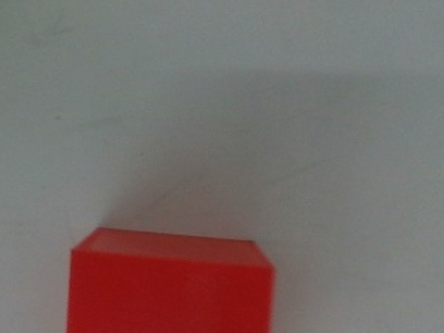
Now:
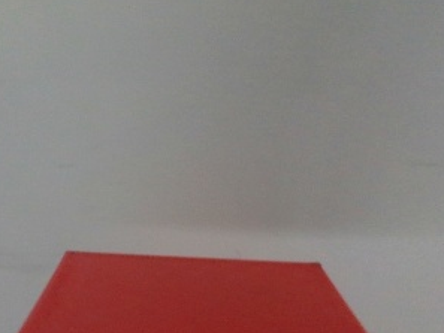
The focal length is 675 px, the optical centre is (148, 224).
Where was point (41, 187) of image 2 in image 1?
out of view
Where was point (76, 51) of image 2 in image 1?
out of view
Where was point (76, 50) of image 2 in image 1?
out of view
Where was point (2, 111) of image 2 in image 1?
out of view
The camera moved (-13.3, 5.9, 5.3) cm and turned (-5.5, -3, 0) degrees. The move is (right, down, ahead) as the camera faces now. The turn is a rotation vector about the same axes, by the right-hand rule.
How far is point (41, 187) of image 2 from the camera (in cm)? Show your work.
In image 1: out of view, so can't triangulate
Depth by eye ≈ 18.6 cm
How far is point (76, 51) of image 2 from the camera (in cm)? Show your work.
In image 1: out of view, so can't triangulate
Depth by eye ≈ 17.9 cm
